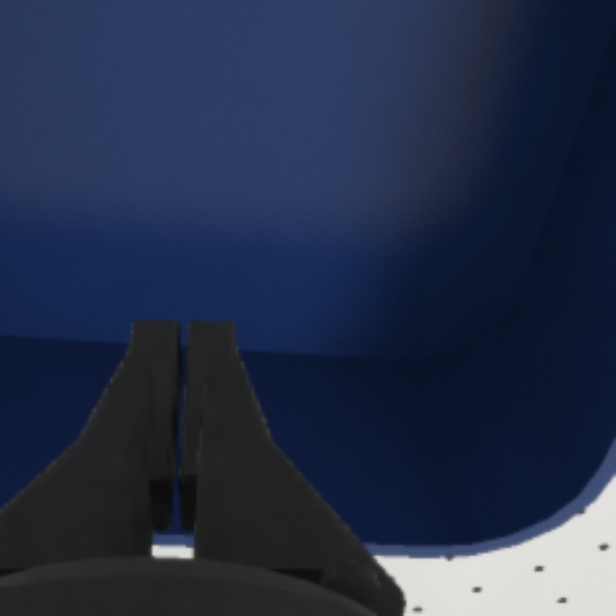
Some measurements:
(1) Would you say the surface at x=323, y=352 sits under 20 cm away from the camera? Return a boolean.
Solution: false
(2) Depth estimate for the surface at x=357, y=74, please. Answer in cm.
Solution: 23.9
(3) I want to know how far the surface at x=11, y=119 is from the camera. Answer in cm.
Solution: 23.9
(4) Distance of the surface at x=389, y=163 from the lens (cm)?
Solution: 25.9
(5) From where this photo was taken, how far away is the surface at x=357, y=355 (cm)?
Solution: 31.0
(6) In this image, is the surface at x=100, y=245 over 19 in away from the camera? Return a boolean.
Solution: false
